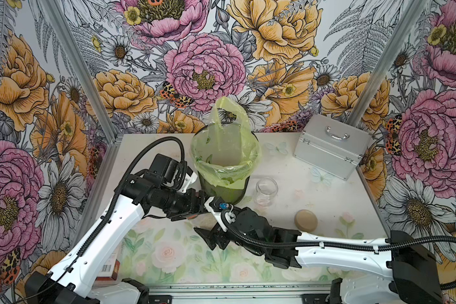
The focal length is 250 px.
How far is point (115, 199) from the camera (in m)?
0.484
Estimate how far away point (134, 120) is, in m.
1.213
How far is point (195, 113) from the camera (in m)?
1.174
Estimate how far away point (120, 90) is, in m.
1.081
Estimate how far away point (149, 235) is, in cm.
90.6
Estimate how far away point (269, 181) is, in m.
0.945
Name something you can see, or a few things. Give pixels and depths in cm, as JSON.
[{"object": "yellow-green plastic bin bag", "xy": [226, 151], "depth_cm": 98.7}]
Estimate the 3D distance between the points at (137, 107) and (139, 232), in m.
0.574
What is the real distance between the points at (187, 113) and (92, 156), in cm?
46.8
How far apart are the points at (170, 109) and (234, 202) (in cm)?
53.4
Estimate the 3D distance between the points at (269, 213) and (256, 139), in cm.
31.7
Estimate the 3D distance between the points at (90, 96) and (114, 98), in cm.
9.6
